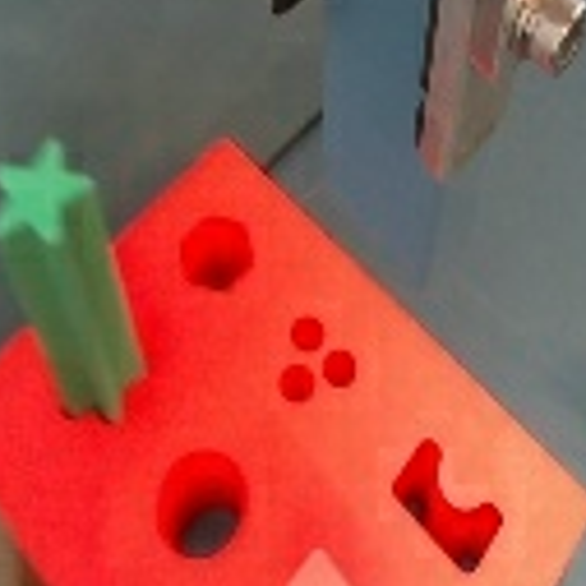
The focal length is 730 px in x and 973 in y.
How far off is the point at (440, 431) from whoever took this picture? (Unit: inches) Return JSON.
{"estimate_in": 12.6}
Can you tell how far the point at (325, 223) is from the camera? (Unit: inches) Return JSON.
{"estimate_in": 16.9}
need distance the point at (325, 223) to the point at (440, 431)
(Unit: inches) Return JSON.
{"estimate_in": 5.6}
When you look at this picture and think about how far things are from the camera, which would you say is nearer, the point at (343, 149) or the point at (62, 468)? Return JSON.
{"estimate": "point at (343, 149)"}
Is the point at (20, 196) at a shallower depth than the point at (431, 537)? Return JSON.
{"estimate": true}
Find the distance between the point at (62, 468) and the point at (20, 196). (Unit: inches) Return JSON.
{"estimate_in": 4.1}
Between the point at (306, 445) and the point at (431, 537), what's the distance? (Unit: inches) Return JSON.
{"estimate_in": 2.6}
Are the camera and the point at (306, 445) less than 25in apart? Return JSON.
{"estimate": true}
